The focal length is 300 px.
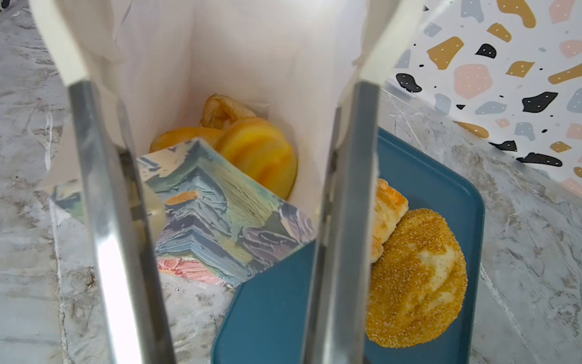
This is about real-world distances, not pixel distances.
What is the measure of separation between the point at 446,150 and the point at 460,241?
0.141m

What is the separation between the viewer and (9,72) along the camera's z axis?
332 millimetres

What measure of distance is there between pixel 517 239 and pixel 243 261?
470mm

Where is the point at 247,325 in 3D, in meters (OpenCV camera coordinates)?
(-0.051, 0.147, 0.336)

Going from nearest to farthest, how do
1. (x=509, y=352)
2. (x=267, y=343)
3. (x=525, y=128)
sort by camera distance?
(x=267, y=343), (x=509, y=352), (x=525, y=128)

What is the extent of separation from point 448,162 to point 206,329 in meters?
0.432

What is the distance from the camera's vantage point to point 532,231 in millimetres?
524

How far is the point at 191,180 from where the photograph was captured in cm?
12.8

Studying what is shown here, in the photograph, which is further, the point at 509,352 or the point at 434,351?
the point at 509,352

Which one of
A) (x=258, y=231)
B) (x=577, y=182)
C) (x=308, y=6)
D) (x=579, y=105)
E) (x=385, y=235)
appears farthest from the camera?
(x=577, y=182)

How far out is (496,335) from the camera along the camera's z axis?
441mm

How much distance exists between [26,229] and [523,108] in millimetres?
712

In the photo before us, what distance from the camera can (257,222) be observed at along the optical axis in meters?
0.146

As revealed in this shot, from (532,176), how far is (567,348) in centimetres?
24.1

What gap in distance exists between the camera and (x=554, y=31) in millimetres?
431

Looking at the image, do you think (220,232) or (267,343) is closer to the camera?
(220,232)

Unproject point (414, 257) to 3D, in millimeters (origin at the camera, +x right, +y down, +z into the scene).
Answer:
(134, 78, 372)

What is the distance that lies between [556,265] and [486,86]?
0.265 meters

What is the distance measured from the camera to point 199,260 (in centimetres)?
24.8

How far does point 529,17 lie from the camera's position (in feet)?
1.402

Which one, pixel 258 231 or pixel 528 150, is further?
pixel 528 150

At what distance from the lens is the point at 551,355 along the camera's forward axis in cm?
45.7

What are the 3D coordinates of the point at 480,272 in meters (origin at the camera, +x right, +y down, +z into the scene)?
(0.252, 0.113, 0.468)
